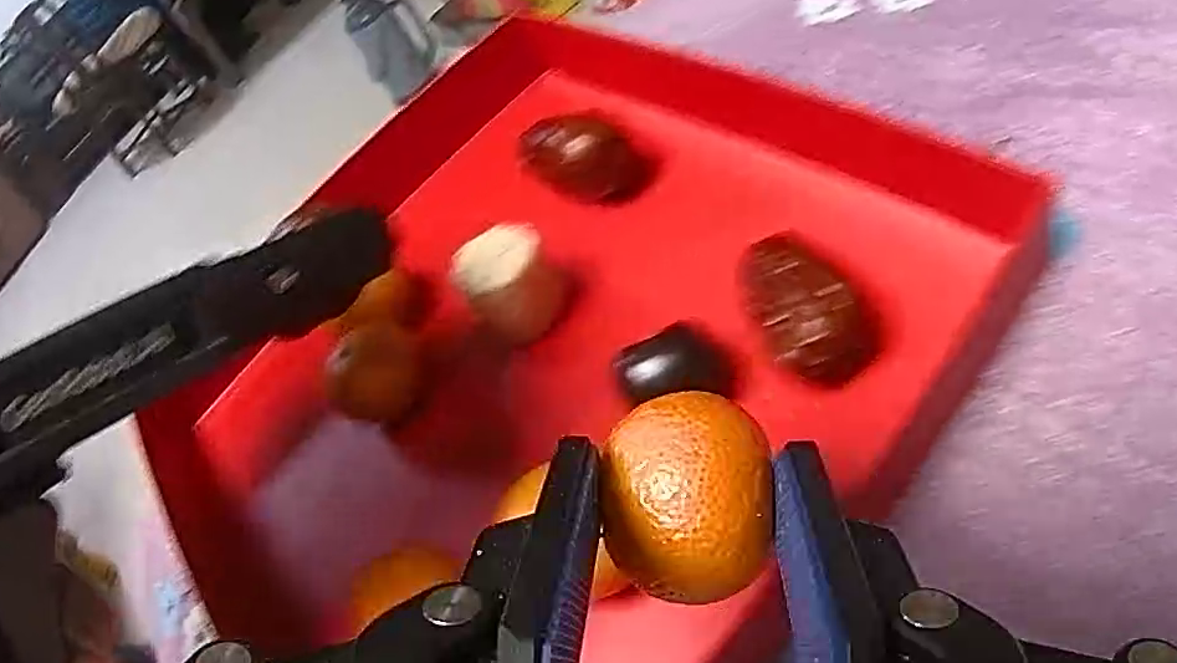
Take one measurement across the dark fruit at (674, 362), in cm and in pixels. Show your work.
Real size ≈ 2.9 cm
Endpoints: (613, 367), (727, 358)
Size in pixels = √((727 - 613)² + (367 - 358)²) = 114 px
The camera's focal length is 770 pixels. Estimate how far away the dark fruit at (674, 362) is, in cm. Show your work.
Depth = focal length × real size / size in pixels = 770 × 2.9 / 114 = 19.6 cm
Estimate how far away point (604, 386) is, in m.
0.218
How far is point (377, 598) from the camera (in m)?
0.165
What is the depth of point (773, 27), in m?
0.320
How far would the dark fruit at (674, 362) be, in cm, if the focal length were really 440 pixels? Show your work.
Depth = focal length × real size / size in pixels = 440 × 2.9 / 114 = 11.2 cm
